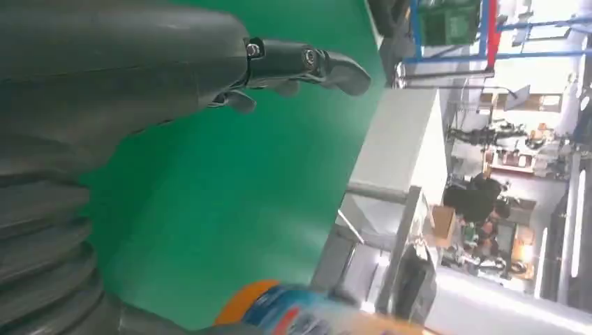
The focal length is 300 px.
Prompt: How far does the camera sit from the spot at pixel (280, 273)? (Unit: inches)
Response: ~19.5 inches.

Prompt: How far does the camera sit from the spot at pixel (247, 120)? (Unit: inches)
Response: ~15.2 inches.

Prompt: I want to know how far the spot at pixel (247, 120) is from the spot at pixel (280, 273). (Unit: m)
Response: ~0.262 meters.

